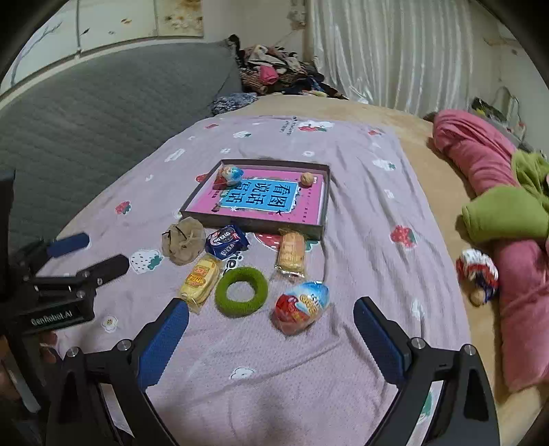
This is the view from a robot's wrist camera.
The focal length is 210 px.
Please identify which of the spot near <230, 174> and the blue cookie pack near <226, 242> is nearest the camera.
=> blue cookie pack
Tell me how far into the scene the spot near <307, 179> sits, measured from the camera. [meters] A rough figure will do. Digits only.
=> 0.48
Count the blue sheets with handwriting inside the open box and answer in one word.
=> One
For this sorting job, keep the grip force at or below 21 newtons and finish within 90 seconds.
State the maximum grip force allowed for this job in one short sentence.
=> The maximum grip force is 21 newtons.
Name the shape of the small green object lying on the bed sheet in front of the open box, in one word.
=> Ring
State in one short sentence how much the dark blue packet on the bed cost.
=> The photo can't tell me what the blue packet cost.
